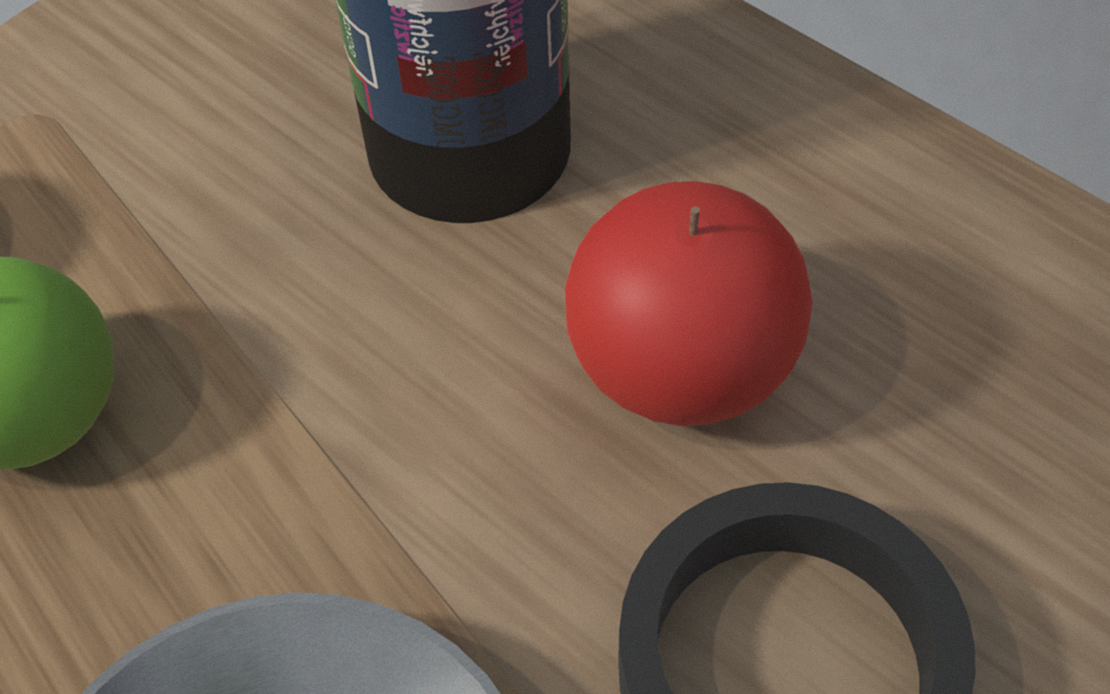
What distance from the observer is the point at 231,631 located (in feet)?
1.30

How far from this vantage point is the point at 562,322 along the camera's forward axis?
48.0cm

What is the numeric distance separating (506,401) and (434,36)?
0.12m

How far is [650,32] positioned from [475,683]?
0.929 ft

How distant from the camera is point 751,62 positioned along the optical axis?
547 millimetres

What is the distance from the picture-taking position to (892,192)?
0.51 metres

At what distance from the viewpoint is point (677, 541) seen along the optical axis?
0.41 meters

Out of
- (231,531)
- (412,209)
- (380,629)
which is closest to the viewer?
(380,629)

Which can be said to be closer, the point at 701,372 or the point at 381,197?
the point at 701,372

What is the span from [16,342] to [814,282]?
0.26 m

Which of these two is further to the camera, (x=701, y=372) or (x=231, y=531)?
(x=231, y=531)

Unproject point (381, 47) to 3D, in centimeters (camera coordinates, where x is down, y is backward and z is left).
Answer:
(-9.4, -44.3, 5.4)

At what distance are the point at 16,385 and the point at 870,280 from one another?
27.7 centimetres

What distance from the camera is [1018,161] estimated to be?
51.5cm

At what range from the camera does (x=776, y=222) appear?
426mm

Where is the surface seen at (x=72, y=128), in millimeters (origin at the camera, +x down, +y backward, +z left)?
(-83, -537, 183)

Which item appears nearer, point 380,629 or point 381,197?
point 380,629

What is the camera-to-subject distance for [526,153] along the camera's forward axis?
0.49 m

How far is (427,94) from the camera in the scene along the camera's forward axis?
0.45 m

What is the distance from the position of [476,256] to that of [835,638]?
0.18 metres

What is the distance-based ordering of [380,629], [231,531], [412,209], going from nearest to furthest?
[380,629] → [231,531] → [412,209]

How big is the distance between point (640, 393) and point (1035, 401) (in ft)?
0.45

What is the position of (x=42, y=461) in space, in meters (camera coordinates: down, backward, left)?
(0.035, -0.438, 0.159)
